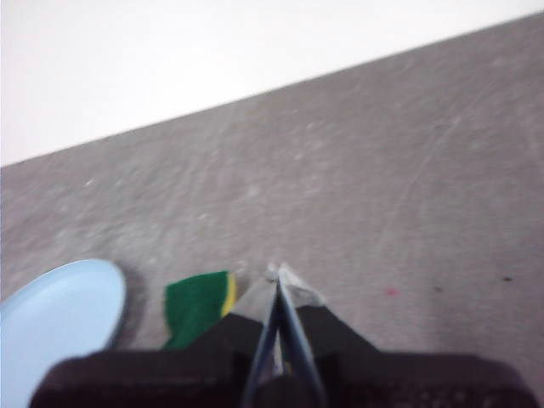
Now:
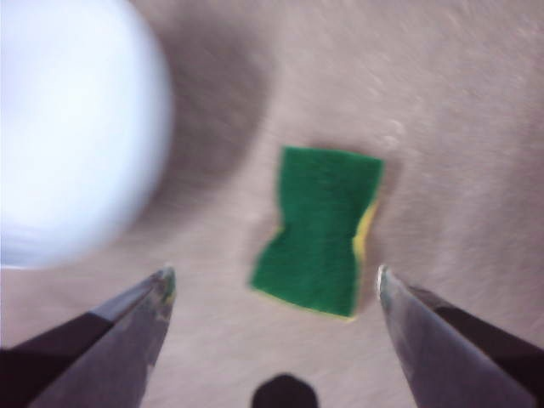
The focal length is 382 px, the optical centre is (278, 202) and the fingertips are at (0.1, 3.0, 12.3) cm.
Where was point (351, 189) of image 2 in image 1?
[211, 291]
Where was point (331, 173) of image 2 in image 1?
[196, 286]
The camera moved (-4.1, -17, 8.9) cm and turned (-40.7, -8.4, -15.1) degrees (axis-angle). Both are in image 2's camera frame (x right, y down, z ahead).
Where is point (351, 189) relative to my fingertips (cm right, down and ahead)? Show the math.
Match in image 1: (211, 291)
Lens distortion: small
Corrected for the turn = (211, 291) rotated by (40.7, 8.4, 15.1) degrees = (282, -10)
Disparity in y = -10 - 189 = -199 px
Pixels from centre = -10 - 202 = -212 px
Depth = (focal length * move down - pixels from centre * move ahead) / disparity = (382 * (-17) - (-212) * 8.9) / (-199) = (-6494 - (-1886.8)) / (-199) = -4607.2 / (-199) = 23.2 cm
Right of the camera = (x - centre x) * depth / focal length = (351 - 278) * 23.2 / 382 = 4.4 cm
Down from the camera = (y - centre y) * depth / focal length = (189 - 202) * 23.2 / 382 = -0.8 cm
From the fingertips = (right, down, depth) - fingertips = (4.4, -0.8, 23.2) - (0.1, 3.0, 12.3) = (4.3, -3.8, 10.9) cm
Between the fingers? no
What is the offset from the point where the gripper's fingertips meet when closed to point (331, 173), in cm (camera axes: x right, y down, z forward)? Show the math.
Match in image 1: (196, 286)
Lens distortion: small
Corrected for the turn = (196, 286) rotated by (40.7, 8.4, 15.1) degrees = (267, -20)
Disparity in y = -20 - 173 = -193 px
Pixels from centre = -20 - 202 = -222 px
Depth = (focal length * move down - pixels from centre * move ahead) / disparity = (382 * (-17) - (-222) * 8.9) / (-193) = (-6494 - (-1975.8)) / (-193) = -4518.2 / (-193) = 23.4 cm
Right of the camera = (x - centre x) * depth / focal length = (331 - 278) * 23.4 / 382 = 3.2 cm
Down from the camera = (y - centre y) * depth / focal length = (173 - 202) * 23.4 / 382 = -1.8 cm
From the fingertips = (right, down, depth) - fingertips = (3.2, -1.8, 23.4) - (0.1, 3.0, 12.3) = (3.1, -4.8, 11.1) cm
Between the fingers? no
